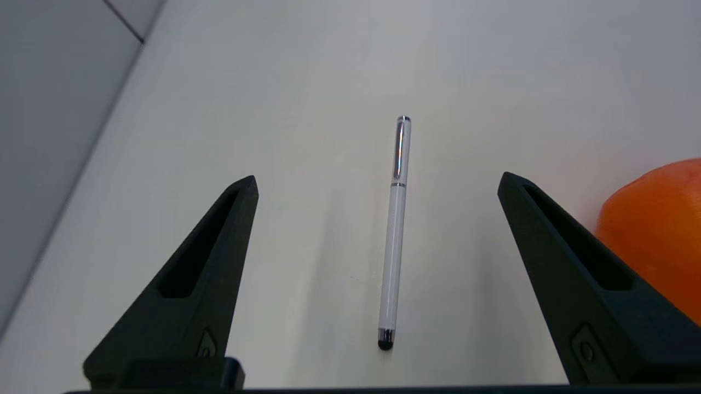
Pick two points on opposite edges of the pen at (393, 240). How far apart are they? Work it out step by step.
Physical size ≈ 14.8 cm
Opposite edges: (385, 350), (403, 116)
Size in the image = √((403 - 385)² + (350 - 116)²) = 235 px
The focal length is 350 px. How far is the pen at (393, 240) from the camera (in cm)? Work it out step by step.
Distance from the camera = focal length × physical size / size in the image = 350 × 14.8 / 235 = 22.0 cm
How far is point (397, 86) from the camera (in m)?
0.250
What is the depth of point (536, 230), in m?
0.100
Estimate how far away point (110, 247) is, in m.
0.235
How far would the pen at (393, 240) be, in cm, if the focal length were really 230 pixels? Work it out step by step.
Distance from the camera = focal length × physical size / size in the image = 230 × 14.8 / 235 = 14.5 cm
